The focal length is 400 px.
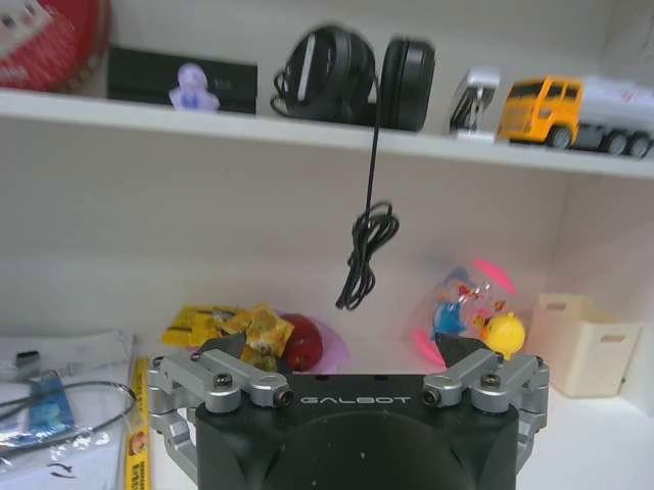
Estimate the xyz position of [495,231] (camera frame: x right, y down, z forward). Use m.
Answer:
(0.304, -0.031, 0.698)

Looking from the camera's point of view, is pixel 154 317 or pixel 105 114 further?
pixel 154 317

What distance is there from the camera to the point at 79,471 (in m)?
0.367

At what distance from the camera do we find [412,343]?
70.8 cm

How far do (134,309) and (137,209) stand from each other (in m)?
0.155

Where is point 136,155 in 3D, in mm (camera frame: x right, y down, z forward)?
(-256, -129, 550)

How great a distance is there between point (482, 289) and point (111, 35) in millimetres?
613

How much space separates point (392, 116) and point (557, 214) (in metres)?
0.480

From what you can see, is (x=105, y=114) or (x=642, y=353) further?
(x=642, y=353)

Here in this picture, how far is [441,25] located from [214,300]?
1.762 ft

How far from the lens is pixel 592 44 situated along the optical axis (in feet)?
2.076

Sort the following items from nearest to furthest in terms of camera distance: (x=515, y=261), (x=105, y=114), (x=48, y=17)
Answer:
(x=105, y=114) < (x=48, y=17) < (x=515, y=261)

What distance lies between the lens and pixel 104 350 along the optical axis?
0.547 metres

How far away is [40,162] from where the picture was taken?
52.9cm

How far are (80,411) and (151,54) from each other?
399 millimetres

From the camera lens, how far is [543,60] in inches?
24.57

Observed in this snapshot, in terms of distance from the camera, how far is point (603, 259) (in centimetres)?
64.1

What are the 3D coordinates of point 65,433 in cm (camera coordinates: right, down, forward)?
(-25.7, 18.6, 39.8)

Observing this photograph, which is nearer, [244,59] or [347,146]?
[347,146]

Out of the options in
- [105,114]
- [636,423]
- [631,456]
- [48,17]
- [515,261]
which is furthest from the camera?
[515,261]

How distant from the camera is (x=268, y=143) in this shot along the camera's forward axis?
1.903ft

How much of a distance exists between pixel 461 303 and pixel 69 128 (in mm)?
597

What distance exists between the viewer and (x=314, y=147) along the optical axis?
59.5cm
